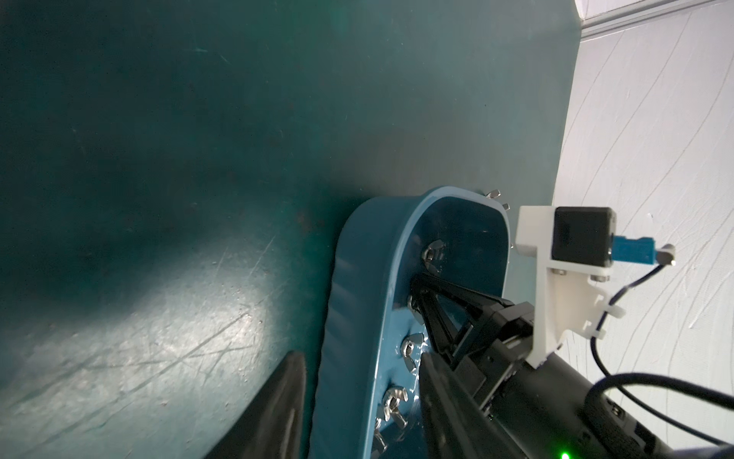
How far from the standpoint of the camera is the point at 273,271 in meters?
0.15

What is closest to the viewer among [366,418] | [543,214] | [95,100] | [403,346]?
[95,100]

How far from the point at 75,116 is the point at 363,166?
0.457 feet

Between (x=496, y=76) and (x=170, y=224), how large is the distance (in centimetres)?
35.5

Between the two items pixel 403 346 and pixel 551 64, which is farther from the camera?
pixel 551 64

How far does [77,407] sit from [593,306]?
248 millimetres

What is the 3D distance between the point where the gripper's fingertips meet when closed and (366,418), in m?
0.05

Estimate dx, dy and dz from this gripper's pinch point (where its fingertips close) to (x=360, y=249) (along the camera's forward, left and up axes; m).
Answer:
(0.055, 0.002, 0.036)

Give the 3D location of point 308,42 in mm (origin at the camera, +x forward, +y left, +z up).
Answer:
(146, 32, 97)

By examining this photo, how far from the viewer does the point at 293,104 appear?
0.14 metres

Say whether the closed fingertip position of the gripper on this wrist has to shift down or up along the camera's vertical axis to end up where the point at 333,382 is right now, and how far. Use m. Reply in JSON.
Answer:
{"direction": "down", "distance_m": 0.041}

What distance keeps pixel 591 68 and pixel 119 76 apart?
81.6 centimetres

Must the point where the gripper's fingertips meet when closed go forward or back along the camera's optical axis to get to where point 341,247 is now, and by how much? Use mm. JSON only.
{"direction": "forward", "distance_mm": 72}

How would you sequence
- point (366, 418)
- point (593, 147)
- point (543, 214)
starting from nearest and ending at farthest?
point (366, 418), point (543, 214), point (593, 147)

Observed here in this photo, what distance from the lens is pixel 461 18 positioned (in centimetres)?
24.5

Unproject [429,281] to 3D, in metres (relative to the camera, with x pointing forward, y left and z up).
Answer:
(0.229, -0.058, -0.048)

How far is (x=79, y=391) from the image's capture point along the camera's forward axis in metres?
0.10

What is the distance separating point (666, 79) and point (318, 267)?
0.77m

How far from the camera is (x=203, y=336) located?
0.426 ft

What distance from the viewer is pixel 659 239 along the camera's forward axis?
1.633ft

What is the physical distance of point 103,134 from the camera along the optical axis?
9.7 cm

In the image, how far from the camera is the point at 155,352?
0.12 meters

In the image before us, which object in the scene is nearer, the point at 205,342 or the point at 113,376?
the point at 113,376

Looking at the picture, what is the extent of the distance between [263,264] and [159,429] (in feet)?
0.28

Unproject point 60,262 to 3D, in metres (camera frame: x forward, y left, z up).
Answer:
(0.094, 0.112, -0.014)

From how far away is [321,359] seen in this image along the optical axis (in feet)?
0.57

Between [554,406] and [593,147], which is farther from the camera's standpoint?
[593,147]
